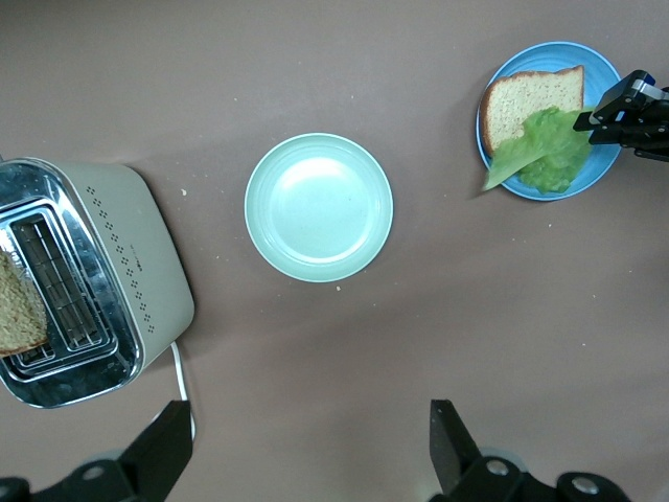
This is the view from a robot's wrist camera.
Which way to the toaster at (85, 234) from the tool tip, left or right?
left
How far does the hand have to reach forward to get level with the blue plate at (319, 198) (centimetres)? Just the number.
40.4
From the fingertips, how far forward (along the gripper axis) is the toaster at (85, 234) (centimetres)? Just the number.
23.0
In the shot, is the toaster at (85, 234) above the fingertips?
yes
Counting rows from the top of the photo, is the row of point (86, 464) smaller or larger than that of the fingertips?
larger
